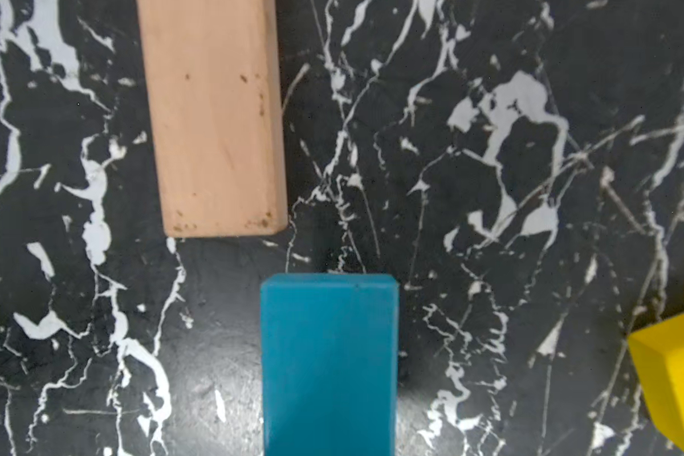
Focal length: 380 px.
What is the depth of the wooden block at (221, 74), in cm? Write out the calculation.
Actual size ~ 3.1 cm
Opposite edges: (147, 79), (277, 72)
Apparent size = sqrt((277 - 147)**2 + (79 - 72)**2) = 130 px
Distance from the camera = focal length * actual size / apparent size = 380 * 3.1 / 130 = 9.1 cm
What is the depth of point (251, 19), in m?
0.088
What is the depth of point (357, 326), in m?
0.072
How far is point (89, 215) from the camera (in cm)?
11.4
